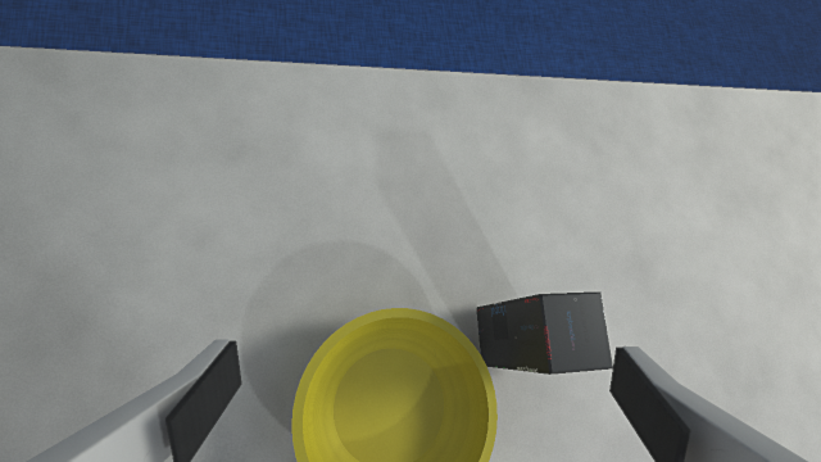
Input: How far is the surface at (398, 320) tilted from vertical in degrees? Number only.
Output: 23
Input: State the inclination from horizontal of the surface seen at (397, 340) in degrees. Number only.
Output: 45
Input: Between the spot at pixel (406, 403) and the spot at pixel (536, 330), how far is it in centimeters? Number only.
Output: 8
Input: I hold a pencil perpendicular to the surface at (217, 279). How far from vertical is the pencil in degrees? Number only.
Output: 0
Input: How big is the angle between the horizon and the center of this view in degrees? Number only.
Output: 70
